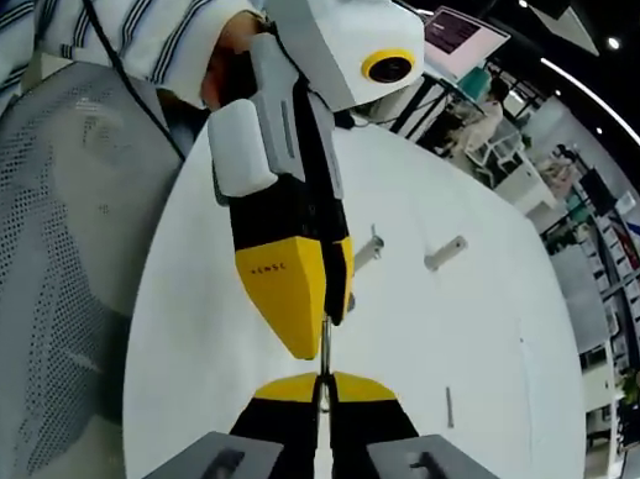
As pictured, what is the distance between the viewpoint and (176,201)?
0.239 m

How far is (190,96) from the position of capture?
0.418 ft

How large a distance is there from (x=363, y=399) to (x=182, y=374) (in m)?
0.152

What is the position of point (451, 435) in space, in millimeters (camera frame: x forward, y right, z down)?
(210, 154, 222)

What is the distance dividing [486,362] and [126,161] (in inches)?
19.74

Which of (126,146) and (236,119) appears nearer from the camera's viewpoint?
(236,119)

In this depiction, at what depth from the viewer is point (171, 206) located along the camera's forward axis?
23.4 cm

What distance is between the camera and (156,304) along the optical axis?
17.9cm

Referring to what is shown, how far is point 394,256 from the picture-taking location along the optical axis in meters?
0.326

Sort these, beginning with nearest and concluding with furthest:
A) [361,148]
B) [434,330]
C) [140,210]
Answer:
[140,210], [434,330], [361,148]

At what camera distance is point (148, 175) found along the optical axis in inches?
8.63

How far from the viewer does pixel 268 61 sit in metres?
0.082

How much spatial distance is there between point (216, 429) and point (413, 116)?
2149mm

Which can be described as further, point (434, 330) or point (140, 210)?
point (434, 330)

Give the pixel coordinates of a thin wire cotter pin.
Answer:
(325, 347)

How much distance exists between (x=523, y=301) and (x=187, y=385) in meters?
0.623

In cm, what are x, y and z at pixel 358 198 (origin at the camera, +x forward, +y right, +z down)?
(36.2, 5.5, -5.8)

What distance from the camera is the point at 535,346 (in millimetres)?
382
